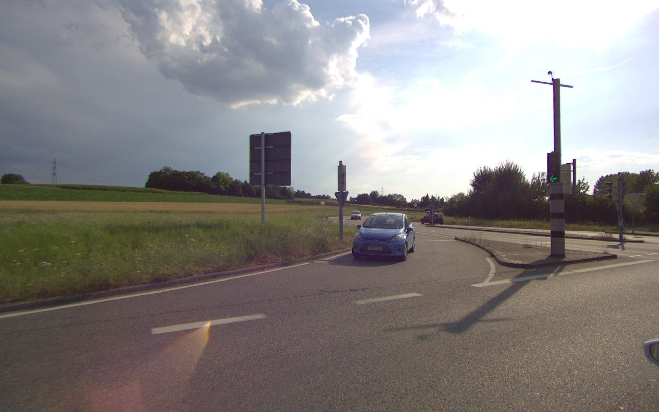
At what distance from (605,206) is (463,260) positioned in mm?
41653

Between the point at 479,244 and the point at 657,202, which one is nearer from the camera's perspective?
the point at 479,244

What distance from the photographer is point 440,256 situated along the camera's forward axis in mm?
10860

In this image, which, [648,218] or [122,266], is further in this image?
[648,218]

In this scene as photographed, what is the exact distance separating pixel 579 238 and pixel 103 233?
72.3 ft

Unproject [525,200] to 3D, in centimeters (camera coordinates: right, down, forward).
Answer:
(2763, -111, 4815)

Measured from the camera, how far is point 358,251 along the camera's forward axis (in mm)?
11079

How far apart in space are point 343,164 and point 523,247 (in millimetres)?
7956

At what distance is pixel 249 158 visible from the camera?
16.8 m

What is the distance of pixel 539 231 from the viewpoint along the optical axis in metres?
23.6

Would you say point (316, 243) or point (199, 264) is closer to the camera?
point (199, 264)

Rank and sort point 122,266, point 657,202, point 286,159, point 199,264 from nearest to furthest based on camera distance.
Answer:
1. point 122,266
2. point 199,264
3. point 286,159
4. point 657,202

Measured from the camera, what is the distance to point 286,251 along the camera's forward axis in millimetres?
10274

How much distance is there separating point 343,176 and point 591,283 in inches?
396

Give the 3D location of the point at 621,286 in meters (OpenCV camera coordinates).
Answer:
(5.90, 1.52, 6.88)

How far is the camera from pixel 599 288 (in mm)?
6723

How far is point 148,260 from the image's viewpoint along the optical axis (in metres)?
7.13

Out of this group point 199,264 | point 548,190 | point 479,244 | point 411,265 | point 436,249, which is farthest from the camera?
point 479,244

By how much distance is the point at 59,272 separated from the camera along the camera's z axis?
6.10 m

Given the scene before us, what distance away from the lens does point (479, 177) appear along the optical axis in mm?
61382

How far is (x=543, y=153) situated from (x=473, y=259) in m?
5.28

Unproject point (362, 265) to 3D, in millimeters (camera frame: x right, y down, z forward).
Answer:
(831, 1471, 9124)

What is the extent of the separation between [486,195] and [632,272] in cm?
4810
